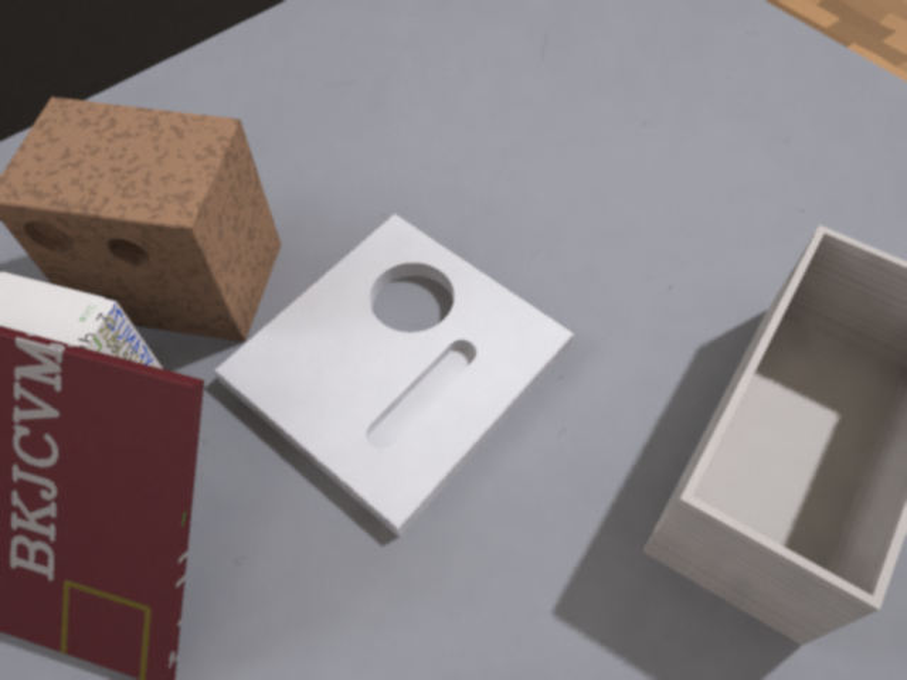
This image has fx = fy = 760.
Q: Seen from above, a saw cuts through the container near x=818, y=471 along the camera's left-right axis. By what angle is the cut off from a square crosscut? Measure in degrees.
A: Approx. 34°
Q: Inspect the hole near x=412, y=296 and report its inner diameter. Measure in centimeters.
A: Approx. 3.0 cm
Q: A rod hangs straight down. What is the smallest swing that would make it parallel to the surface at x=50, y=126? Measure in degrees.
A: Approx. 90°
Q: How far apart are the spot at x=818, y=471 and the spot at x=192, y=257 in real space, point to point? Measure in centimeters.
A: Approx. 20.2 cm
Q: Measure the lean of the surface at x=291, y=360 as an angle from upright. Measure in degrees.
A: Approx. 90°
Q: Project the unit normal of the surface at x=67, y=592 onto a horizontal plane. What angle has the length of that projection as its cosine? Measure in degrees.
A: Approx. 43°
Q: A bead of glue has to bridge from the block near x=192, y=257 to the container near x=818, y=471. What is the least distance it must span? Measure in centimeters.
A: Approx. 14.9 cm
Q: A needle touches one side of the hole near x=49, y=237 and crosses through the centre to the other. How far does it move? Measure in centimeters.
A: Approx. 1.5 cm
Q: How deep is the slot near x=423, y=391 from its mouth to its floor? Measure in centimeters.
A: Approx. 0.5 cm
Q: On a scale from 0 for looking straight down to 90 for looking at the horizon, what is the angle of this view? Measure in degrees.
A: Approx. 31°
